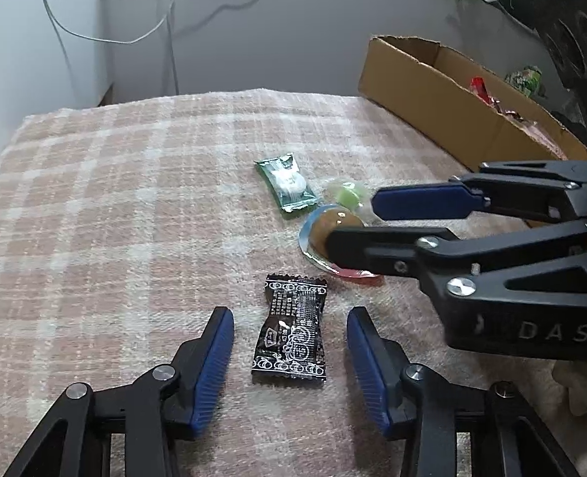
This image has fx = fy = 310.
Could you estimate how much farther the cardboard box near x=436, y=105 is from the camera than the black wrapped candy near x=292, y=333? The cardboard box near x=436, y=105 sits 10.6 cm further back.
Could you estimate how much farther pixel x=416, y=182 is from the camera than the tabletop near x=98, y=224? Pixel x=416, y=182 sits 6.2 cm further back.
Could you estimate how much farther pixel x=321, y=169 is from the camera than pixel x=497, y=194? Pixel x=321, y=169 sits 7.1 cm further back.
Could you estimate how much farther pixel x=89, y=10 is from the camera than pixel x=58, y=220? Pixel x=89, y=10 sits 18.2 cm further back.
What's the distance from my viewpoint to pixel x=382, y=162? It's roughly 21.1 cm from the lens.
